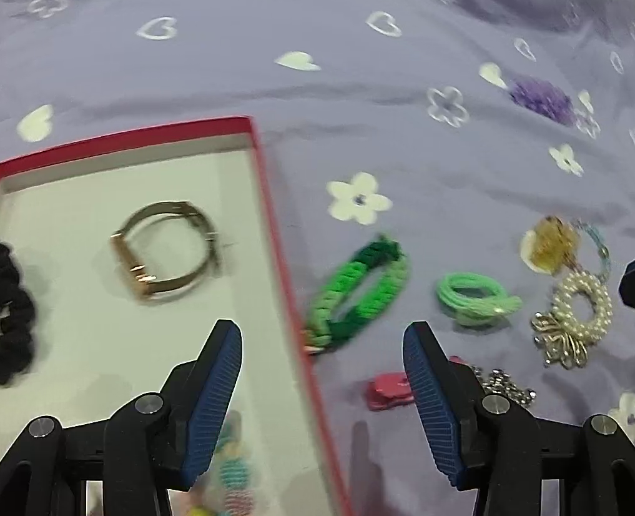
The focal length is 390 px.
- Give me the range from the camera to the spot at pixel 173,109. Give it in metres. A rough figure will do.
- 0.28 metres
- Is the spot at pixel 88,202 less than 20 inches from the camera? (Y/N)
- Y
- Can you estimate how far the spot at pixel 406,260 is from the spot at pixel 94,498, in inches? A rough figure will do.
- 9 inches
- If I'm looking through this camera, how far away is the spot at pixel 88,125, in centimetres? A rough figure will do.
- 27 centimetres
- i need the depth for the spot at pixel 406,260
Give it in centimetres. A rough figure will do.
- 23 centimetres
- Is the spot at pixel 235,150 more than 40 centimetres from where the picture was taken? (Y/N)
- N
